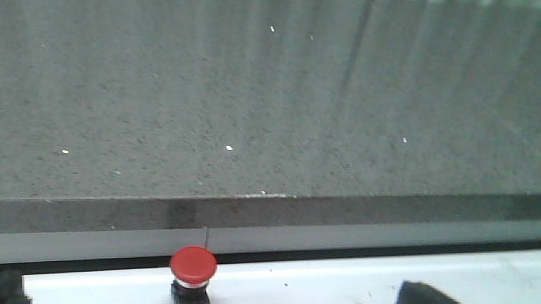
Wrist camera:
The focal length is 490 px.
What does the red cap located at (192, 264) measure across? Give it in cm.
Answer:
Approx. 3.8 cm
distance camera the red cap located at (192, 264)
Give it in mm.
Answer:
Approx. 402 mm
